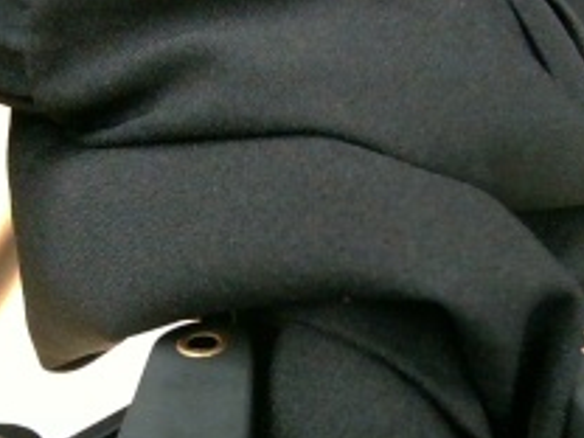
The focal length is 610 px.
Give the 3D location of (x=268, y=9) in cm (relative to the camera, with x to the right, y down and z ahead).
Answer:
(-0.3, -2.7, 8.3)

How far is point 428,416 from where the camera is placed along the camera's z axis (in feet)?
0.229

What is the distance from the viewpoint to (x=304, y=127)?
0.077 m

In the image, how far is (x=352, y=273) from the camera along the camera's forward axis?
0.231 ft

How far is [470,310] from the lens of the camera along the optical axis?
0.226ft

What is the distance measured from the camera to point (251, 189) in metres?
0.076

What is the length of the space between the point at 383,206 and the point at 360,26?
25 millimetres

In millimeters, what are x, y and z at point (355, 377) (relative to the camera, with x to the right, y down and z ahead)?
(8, 19, 71)

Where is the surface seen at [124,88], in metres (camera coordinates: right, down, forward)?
(-0.022, -0.017, 0.084)

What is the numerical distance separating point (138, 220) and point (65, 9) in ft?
0.098

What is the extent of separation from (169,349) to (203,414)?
0.015 meters

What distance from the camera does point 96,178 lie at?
0.084m

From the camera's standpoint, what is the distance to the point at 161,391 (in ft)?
0.228

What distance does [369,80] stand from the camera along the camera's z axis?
78 mm

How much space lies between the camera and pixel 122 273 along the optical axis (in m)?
0.080

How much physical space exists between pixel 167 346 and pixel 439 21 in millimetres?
56
